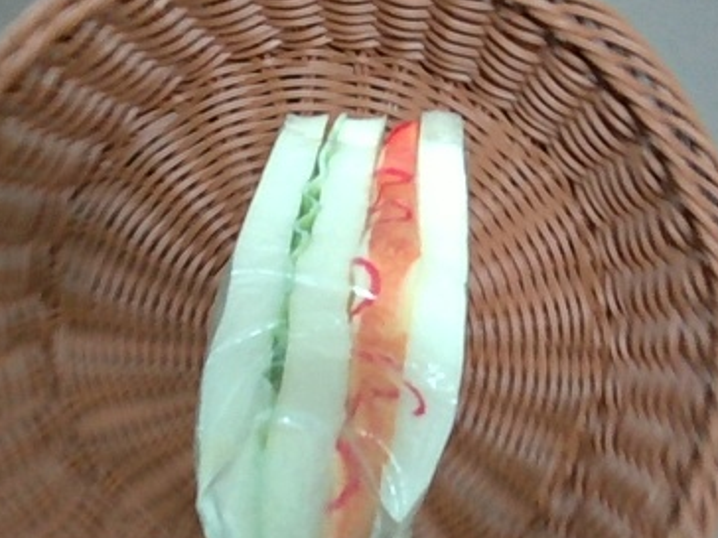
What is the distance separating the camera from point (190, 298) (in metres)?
0.295

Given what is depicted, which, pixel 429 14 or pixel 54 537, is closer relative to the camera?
pixel 429 14

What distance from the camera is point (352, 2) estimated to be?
0.860 feet

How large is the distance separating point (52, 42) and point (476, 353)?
0.182 m

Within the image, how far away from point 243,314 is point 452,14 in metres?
0.154

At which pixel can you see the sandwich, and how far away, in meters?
(336, 377), 0.137 meters

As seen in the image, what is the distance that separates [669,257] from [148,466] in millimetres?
210

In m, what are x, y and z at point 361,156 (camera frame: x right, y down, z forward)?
(0.001, -0.024, 0.166)

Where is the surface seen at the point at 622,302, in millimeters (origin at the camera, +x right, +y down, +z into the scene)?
(98, 13, 282)

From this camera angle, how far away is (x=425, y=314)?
0.145 meters

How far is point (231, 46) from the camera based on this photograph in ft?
0.918

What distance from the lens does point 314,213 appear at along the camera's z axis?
157mm

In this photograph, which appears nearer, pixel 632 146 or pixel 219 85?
pixel 632 146

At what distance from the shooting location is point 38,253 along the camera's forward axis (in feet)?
0.958

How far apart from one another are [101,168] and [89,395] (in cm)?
8.9

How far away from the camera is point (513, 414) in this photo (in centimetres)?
29.2

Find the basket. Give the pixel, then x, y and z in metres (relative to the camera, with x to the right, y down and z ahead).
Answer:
(32, 318), at (-0.125, 0.019, 0.295)

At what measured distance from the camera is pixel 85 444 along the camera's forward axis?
0.991 ft
